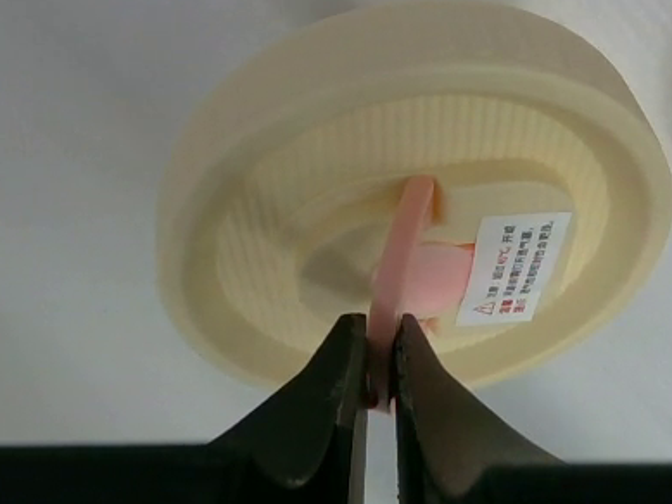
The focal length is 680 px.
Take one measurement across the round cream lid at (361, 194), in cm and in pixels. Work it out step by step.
Physical size ≈ 10.5 cm
Edge pixels: (161, 194), (671, 194)
Size in the image = 671 − 161 = 510 px
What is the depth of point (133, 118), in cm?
26.2
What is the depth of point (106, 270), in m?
0.298
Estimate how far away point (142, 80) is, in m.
0.254
